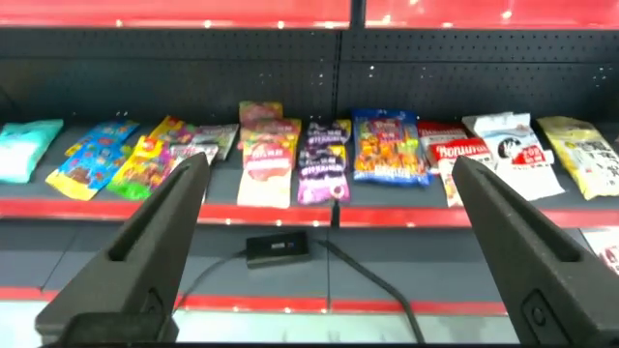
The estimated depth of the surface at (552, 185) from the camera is 669 millimeters.
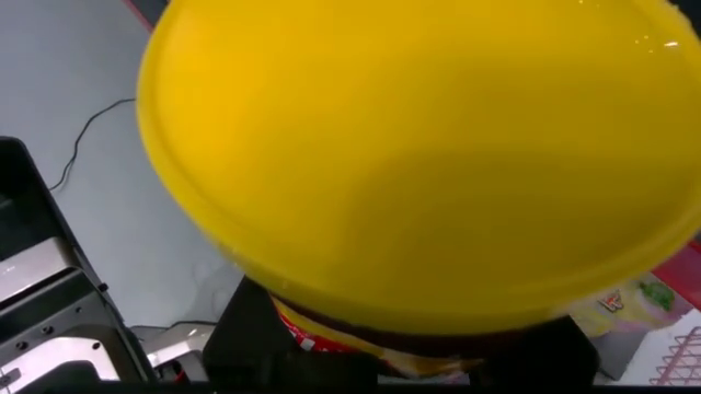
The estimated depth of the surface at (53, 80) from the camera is 1376 millimeters.
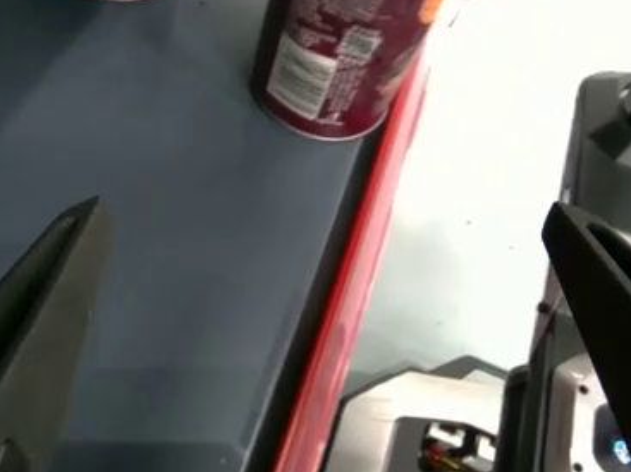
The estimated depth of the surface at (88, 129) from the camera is 223 millimeters.
